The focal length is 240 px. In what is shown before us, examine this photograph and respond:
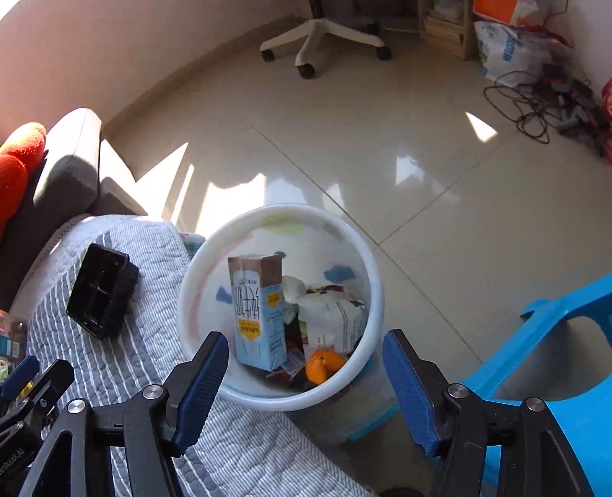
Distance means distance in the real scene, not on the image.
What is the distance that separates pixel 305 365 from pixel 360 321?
0.076 metres

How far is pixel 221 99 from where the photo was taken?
3.256 feet

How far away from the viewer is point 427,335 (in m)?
0.437

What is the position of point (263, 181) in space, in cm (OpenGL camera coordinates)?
(-10.7, 21.8, -69.5)

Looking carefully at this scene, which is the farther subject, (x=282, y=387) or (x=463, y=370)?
(x=463, y=370)

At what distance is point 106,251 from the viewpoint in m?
0.301

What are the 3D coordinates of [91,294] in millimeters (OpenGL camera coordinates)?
(-320, -54, -293)

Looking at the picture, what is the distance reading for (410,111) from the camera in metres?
0.707

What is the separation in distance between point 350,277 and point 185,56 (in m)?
1.507

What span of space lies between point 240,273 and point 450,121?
0.829 meters

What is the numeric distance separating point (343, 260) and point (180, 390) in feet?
0.664

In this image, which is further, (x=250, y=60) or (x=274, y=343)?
(x=250, y=60)

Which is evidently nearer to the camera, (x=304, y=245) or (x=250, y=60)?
(x=304, y=245)

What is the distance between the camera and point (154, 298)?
0.944 feet

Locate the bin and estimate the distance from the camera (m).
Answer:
(375, 306), 0.178 m

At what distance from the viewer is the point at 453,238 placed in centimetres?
50.2

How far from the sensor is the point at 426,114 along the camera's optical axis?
68.7cm

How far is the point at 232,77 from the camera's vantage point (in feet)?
3.548
